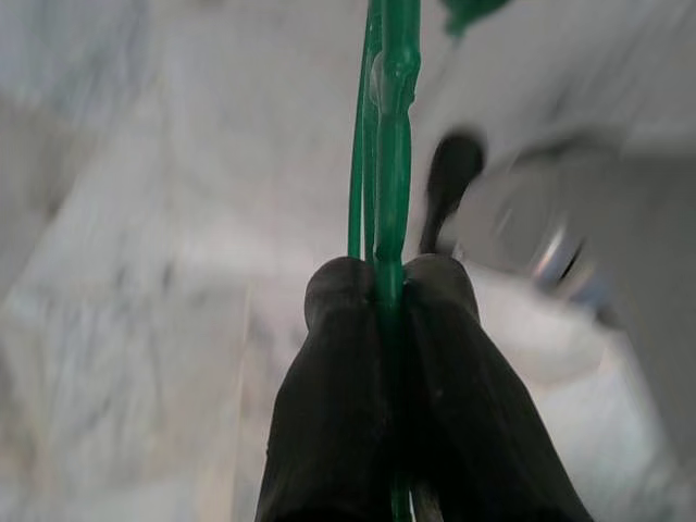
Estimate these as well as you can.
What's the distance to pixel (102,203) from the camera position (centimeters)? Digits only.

61.9

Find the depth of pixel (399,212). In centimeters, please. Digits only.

8.3

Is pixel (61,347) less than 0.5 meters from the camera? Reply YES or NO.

NO.

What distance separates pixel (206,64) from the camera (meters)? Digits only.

0.573

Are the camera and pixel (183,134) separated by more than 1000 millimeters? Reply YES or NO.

NO.

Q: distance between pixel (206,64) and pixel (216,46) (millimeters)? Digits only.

28

